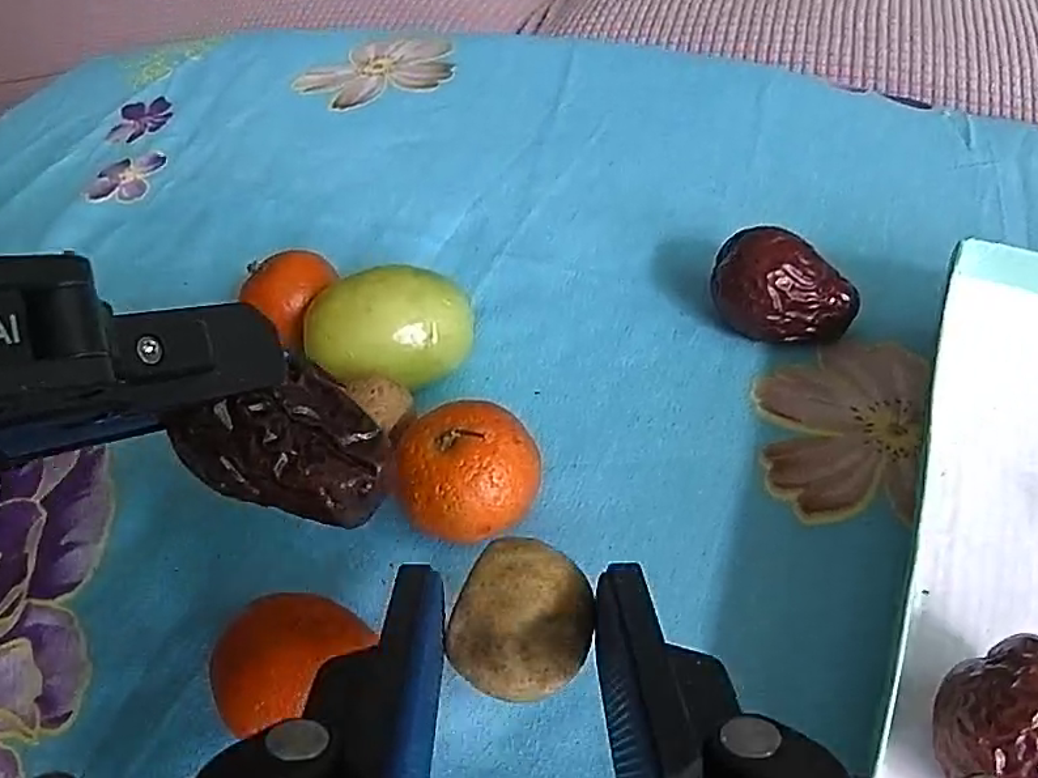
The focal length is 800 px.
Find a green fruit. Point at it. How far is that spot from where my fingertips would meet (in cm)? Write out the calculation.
Where the fingertips would meet: at (516, 603), depth ≈ 12.9 cm
Green fruit: at (400, 324), depth ≈ 22.4 cm
Forward = object depth - fingertip depth = 22.4 - 12.9 = 9.5 cm
Right of the fingertips ≈ -3.2 cm
Down from the fingertips ≈ -5.3 cm
Distance = √(forward² + right² + down²) = √(9.5² + (-3.2)² + (-5.3)²) = 11.3 cm
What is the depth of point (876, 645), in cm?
16.1
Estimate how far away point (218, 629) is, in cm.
18.5
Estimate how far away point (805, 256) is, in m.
0.219
